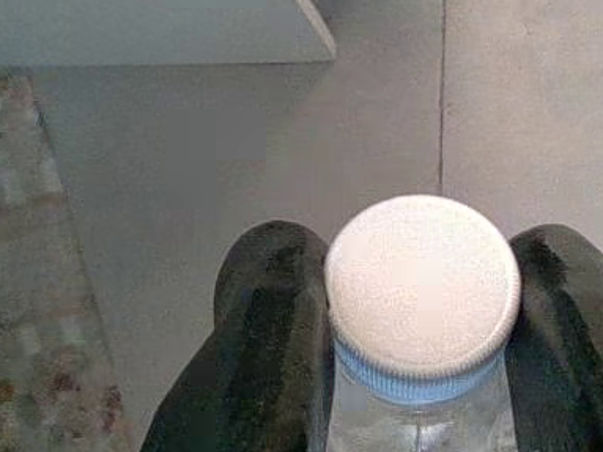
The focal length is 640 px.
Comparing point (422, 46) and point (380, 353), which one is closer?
point (380, 353)

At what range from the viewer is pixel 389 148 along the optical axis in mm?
630

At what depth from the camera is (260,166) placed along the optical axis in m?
0.661

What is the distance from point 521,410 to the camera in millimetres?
85

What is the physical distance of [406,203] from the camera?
9.2 centimetres

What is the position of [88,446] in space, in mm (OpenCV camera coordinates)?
(-233, 244, 734)

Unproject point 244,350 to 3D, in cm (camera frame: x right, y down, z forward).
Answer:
(-0.6, 1.3, 6.8)

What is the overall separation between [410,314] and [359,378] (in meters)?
0.013

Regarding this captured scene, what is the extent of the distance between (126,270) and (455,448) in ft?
2.086

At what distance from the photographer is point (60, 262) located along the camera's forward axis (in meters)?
0.725

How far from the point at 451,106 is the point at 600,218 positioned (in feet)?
0.589

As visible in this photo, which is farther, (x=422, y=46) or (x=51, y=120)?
(x=51, y=120)

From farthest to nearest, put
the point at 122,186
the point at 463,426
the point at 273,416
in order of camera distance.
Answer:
the point at 122,186, the point at 463,426, the point at 273,416

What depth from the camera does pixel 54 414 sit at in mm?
740

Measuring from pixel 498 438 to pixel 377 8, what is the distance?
0.575 metres

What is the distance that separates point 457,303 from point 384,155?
0.556 m

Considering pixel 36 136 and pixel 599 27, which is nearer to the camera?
pixel 599 27

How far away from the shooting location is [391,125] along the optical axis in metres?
0.628

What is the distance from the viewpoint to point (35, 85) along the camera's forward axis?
2.346ft

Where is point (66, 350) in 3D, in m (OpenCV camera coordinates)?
(-0.254, 0.136, 0.731)

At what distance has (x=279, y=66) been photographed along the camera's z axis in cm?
64.9

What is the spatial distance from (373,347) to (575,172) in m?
0.572

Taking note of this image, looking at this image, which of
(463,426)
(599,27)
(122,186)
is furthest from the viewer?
(122,186)
